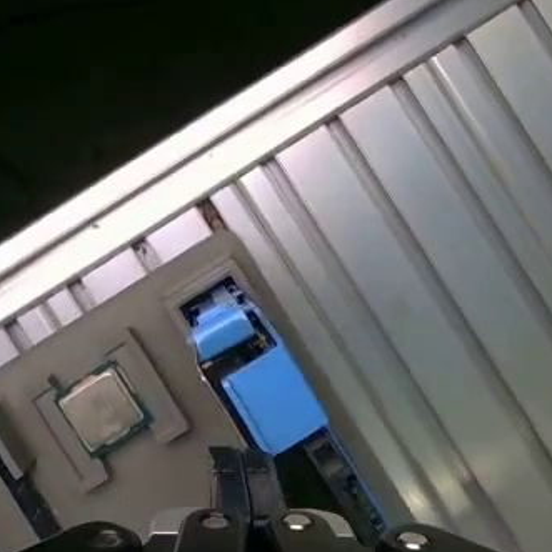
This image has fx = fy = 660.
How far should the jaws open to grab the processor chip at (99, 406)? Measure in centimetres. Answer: That'd be about 3.5 centimetres.
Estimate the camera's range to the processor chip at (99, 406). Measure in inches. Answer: Looks like 12.9 inches.
